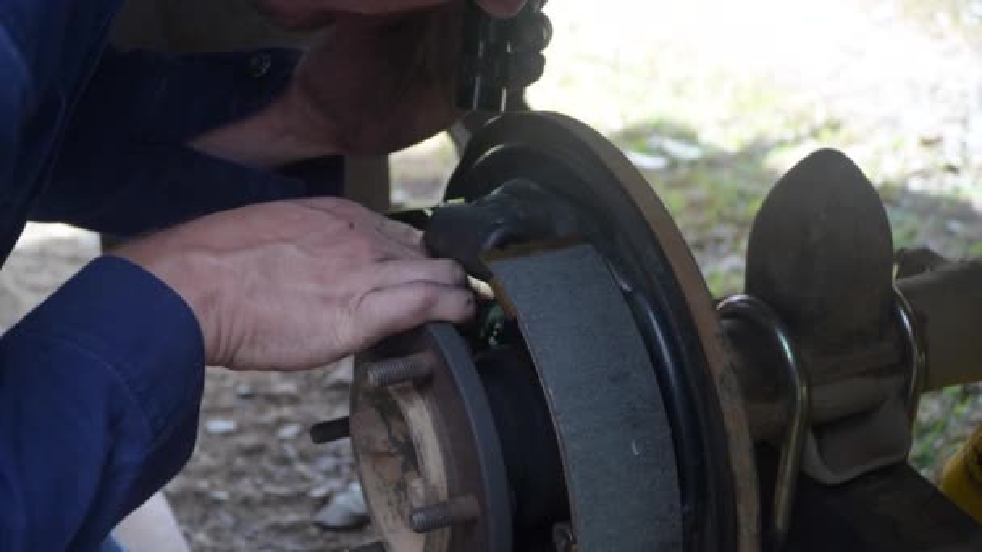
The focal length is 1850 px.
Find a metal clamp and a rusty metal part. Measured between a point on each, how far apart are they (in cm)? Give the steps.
Metal clamp: at (911, 351), depth ≈ 102.0 cm
Rusty metal part: at (839, 309), depth ≈ 99.6 cm
Difference across the image ≈ 5.0 cm
Depth difference = 102.0 - 99.6 = 2.4 cm
Total distance = sqrt(difference across the image^2 + depth difference^2) = sqrt(5.0^2 + 2.4^2) = 5.5 cm
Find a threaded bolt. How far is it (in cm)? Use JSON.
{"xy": [444, 514], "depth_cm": 94.6}
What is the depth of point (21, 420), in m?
0.928
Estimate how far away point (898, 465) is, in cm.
103.4
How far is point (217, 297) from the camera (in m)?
0.990
